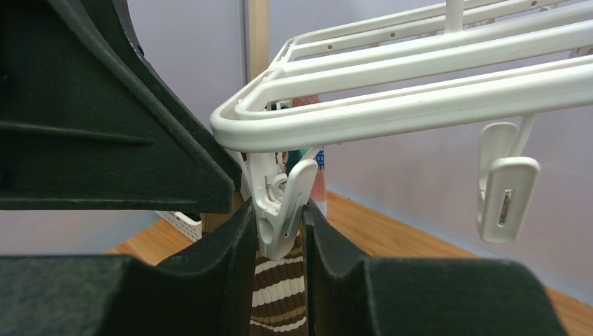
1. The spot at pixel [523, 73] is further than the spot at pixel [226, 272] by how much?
Around 3.2 centimetres
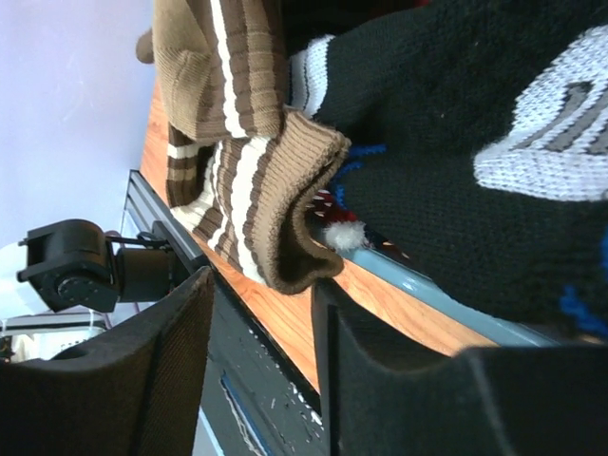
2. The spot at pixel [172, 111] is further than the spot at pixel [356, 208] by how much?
Around 5.3 centimetres
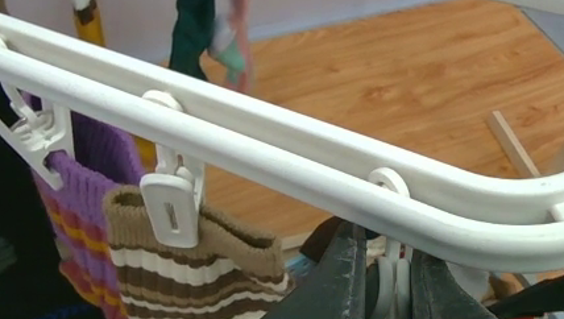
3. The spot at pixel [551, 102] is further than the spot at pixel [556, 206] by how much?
Around 71.4 centimetres
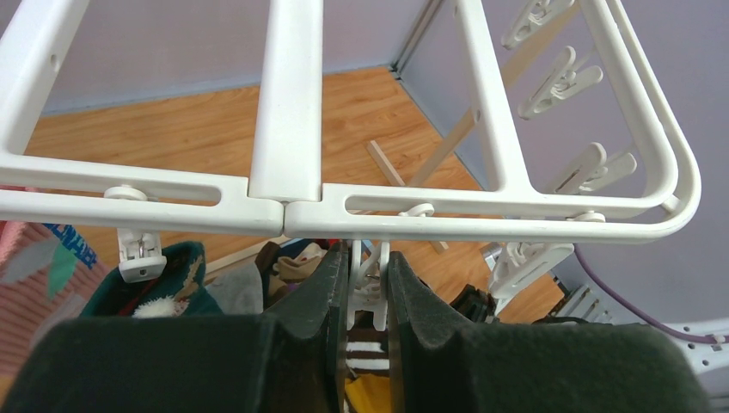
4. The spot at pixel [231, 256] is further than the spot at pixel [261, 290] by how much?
Around 12.0 centimetres
